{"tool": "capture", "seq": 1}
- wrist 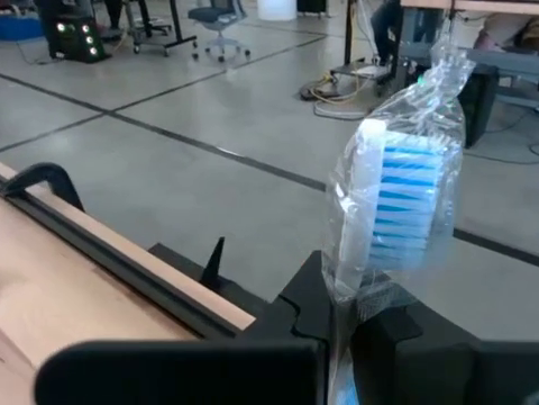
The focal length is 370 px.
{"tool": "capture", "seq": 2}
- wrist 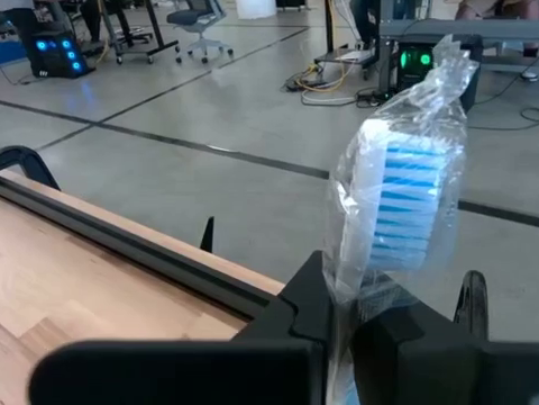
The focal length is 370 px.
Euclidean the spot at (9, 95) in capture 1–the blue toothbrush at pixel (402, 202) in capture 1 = 14.1 feet.
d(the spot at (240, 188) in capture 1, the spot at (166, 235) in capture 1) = 1.6 feet.
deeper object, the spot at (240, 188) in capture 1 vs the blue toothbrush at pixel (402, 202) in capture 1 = The spot at (240, 188) in capture 1.
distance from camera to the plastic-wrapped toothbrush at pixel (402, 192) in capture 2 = 0.2 feet.
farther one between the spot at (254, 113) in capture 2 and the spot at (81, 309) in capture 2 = The spot at (254, 113) in capture 2.
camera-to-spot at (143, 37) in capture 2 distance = 16.0 feet.
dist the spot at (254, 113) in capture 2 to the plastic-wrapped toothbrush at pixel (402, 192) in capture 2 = 9.4 feet.
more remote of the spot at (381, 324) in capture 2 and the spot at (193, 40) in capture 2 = The spot at (193, 40) in capture 2.
